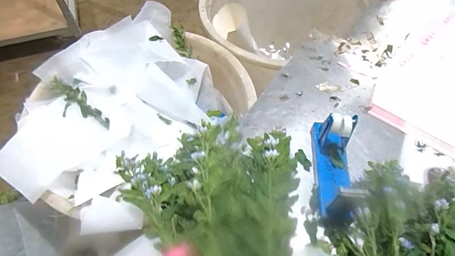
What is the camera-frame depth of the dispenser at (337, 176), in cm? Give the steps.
Opposite edges: (331, 113), (342, 225)
Real size parallel to the image plane ≈ 20.1 cm
Apparent size = sqrt((342 - 331)^2 + (225 - 113)^2) = 113 px
Focal length ≈ 310 px
Distance from the camera = focal length * real size / apparent size = 310 * 20.1 / 113 = 55.1 cm
